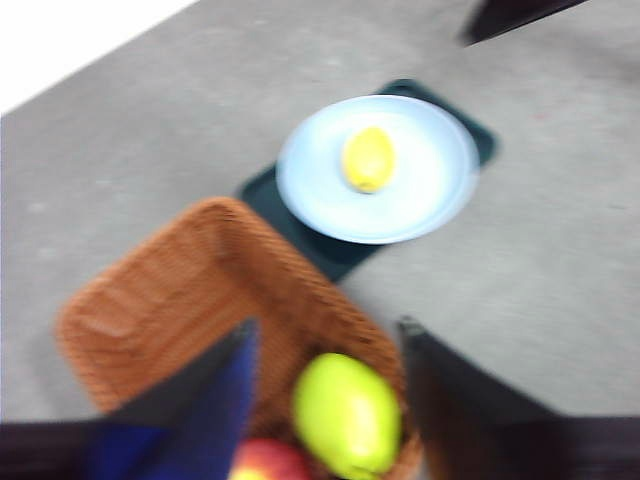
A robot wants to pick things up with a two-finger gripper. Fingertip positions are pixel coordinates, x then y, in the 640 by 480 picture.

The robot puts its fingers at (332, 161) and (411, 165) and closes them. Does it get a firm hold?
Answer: Yes

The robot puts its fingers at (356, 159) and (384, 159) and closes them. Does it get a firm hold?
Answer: No

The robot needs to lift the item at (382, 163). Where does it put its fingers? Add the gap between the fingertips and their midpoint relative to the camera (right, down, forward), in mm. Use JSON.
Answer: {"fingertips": [[335, 170], [404, 164]], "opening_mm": 74, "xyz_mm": [45, -79, 489]}

